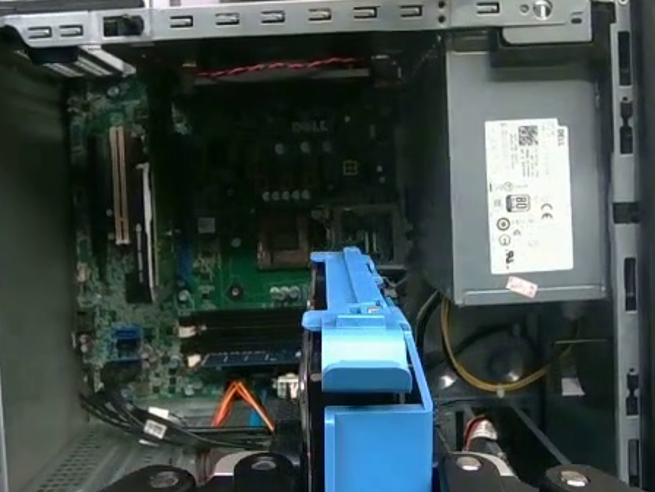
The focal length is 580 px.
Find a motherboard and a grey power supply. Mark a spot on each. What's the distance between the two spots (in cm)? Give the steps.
Motherboard: pixel (279, 211), depth: about 43.6 cm
Grey power supply: pixel (527, 180), depth: about 29.6 cm
Offset across the image: about 13.6 cm
Depth offset = 43.6 - 29.6 = 14.0 cm
Distance = sqrt(offset across the image^2 + depth offset^2) = sqrt(13.6^2 + 14.0^2) = 19.5 cm
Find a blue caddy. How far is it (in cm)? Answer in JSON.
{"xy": [366, 416], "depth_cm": 11.2}
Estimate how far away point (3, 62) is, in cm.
32.3
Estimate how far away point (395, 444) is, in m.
0.112
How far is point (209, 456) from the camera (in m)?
0.391
